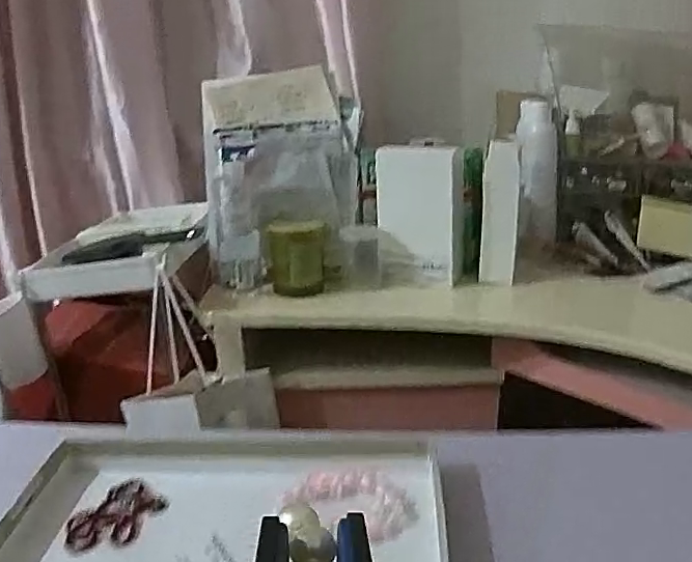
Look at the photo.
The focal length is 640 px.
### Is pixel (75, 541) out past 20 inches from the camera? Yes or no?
No

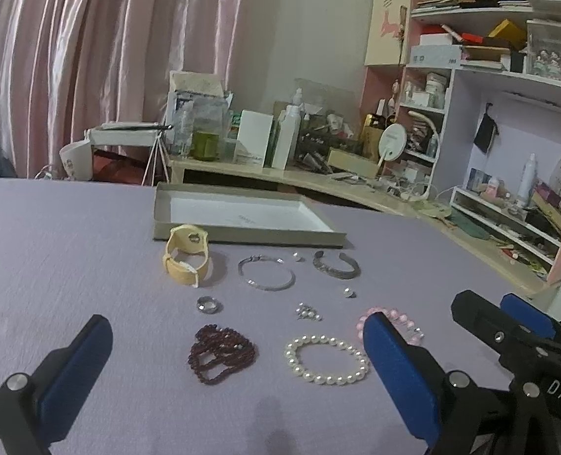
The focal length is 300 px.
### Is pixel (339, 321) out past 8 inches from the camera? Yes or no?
Yes

